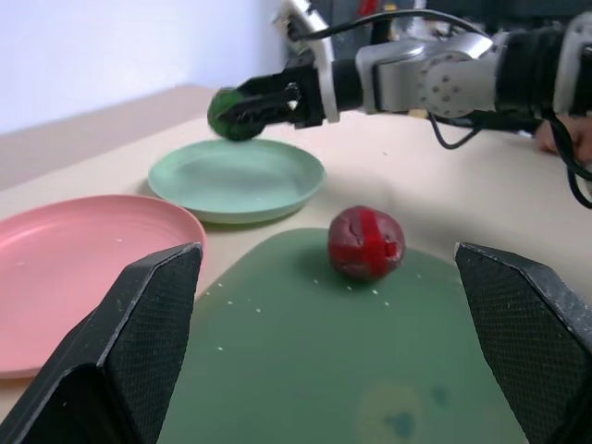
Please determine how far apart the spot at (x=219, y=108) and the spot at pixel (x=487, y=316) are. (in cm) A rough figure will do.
around 33 cm
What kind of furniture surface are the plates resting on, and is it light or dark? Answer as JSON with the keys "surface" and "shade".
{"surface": "table", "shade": "light"}
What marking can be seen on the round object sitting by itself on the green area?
It has a bright red stripe or patch on its darker, mottled red surface.
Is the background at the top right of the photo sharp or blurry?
The background at the top right is blurry and out of focus.
